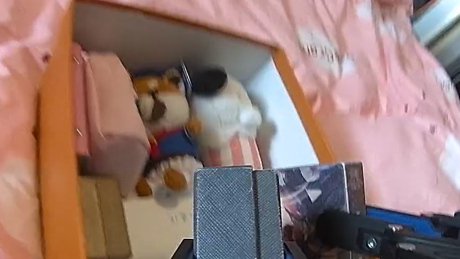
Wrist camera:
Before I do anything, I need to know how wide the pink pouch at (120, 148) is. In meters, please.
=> 0.038 m
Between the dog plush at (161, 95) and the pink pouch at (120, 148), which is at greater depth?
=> the dog plush
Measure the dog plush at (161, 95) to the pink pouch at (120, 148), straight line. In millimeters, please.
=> 93 mm
